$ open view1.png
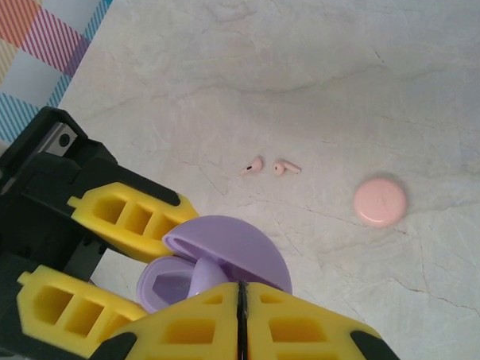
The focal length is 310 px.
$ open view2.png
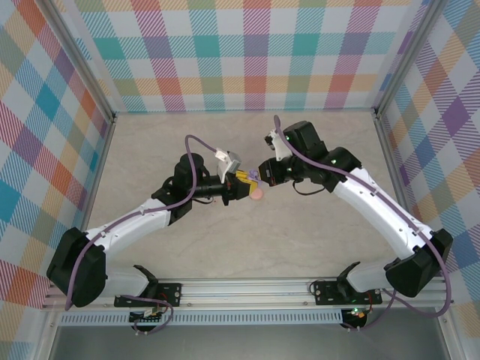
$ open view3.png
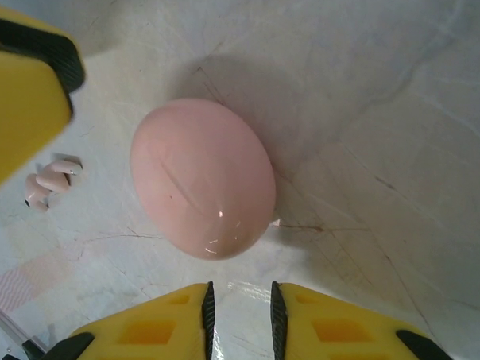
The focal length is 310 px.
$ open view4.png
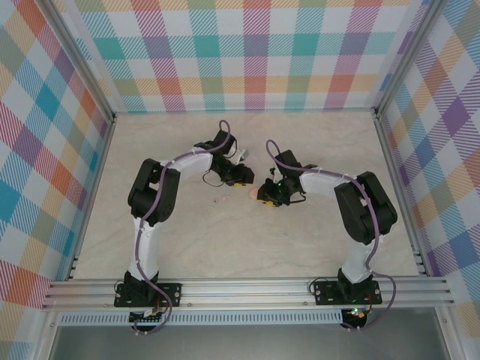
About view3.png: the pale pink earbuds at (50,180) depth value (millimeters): 165
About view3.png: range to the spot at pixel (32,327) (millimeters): 411
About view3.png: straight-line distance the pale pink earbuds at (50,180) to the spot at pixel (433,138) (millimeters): 174
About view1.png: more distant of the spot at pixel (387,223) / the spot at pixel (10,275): spot at pixel (387,223)
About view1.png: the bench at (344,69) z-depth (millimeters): 370
